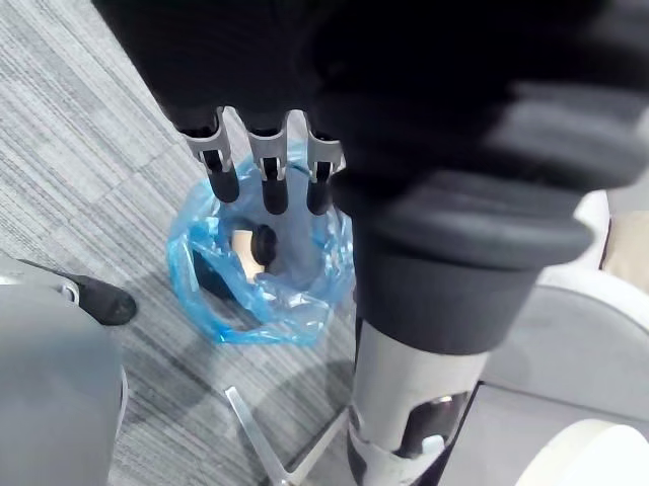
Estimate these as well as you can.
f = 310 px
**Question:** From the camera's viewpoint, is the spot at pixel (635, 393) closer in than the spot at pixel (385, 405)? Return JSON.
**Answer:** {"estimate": false}

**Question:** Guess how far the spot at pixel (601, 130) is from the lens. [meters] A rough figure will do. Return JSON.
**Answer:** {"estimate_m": 0.05}

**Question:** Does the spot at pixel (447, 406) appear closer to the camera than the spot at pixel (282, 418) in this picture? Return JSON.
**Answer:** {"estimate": true}

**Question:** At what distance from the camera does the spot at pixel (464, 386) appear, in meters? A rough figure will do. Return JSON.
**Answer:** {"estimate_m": 0.07}

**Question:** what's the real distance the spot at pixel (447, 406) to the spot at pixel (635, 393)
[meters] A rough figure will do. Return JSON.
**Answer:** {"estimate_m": 0.79}

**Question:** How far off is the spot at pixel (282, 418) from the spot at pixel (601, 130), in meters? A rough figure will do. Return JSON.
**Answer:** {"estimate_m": 0.75}

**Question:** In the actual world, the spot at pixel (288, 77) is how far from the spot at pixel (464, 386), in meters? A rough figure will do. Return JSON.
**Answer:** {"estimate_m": 0.08}

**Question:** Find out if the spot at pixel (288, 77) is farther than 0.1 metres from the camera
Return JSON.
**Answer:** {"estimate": false}

